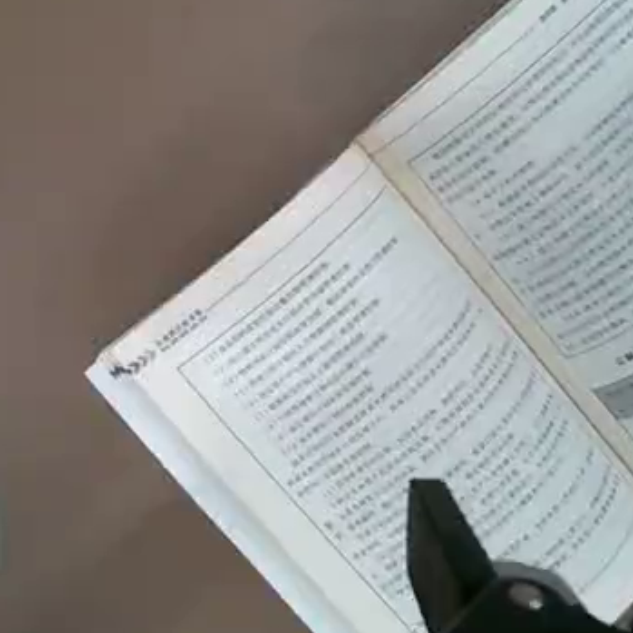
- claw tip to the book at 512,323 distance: 214 mm
